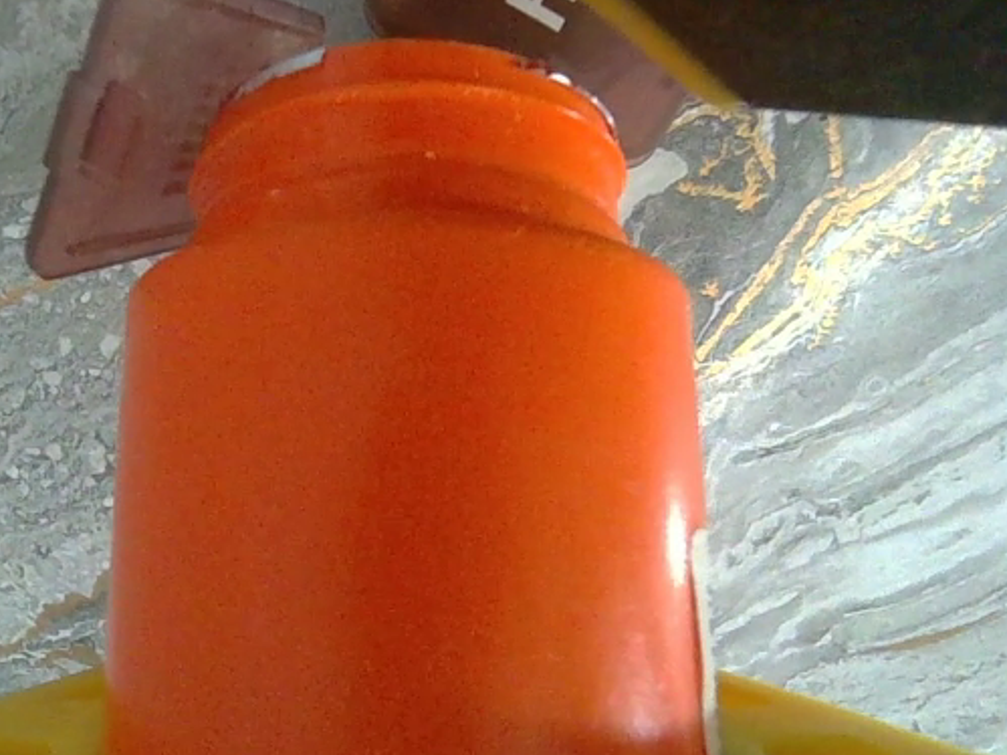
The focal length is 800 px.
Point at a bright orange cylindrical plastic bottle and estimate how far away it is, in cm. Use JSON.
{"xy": [408, 644], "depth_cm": 5.4}
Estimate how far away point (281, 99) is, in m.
0.06
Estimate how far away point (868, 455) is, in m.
0.14
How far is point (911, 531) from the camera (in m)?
0.14
